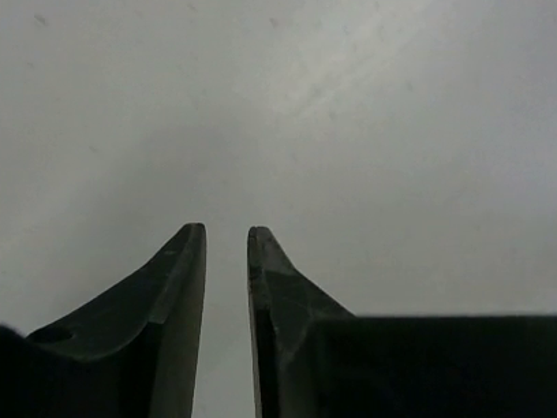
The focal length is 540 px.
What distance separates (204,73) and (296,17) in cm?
6.7

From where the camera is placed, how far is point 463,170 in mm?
341

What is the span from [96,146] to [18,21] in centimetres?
9.2

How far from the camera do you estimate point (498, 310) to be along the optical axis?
0.354 m

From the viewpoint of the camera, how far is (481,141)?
0.339 metres

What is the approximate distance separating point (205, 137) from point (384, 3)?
13.8cm

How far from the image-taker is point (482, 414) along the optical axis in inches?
1.26

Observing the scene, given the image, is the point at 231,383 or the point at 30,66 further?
the point at 231,383

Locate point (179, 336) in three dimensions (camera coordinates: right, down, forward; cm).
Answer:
(-2.1, 2.6, 11.1)

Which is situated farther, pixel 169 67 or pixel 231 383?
pixel 231 383

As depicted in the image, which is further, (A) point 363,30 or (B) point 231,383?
(B) point 231,383

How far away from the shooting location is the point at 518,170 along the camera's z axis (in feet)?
1.124

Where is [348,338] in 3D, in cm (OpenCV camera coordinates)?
(0.5, 0.8, 3.5)

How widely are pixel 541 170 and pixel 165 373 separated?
1.036 feet

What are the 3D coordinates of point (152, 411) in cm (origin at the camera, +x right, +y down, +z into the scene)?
(-1.9, 3.1, 8.2)

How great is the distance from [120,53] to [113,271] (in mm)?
138

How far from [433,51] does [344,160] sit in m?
0.087

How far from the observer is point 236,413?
35.4 centimetres

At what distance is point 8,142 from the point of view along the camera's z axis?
0.324 meters

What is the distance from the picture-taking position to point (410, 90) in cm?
33.2

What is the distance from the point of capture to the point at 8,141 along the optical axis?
1.063 feet
